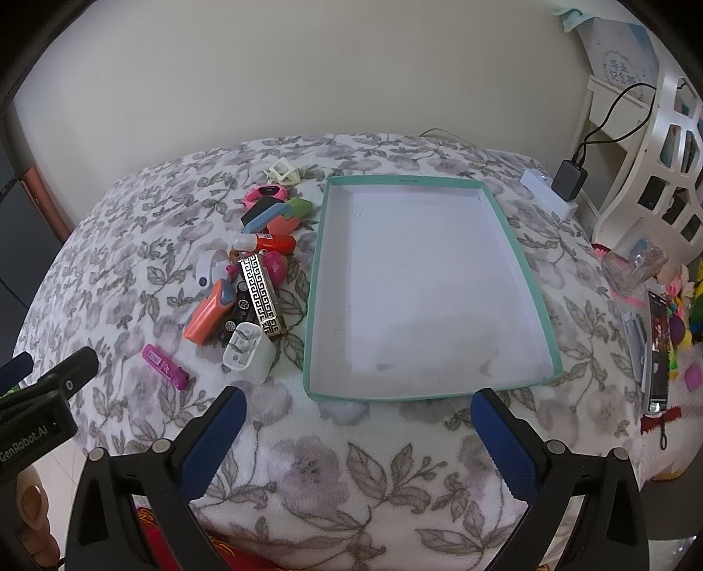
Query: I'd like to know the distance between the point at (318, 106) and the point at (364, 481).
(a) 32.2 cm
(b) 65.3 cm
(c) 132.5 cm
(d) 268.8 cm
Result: (b)
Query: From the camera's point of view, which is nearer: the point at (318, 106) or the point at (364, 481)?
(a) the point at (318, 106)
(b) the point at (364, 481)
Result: (b)
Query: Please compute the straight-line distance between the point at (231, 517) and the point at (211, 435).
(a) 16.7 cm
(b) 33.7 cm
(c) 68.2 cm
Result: (a)
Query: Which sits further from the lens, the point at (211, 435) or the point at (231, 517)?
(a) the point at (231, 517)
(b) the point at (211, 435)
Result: (a)
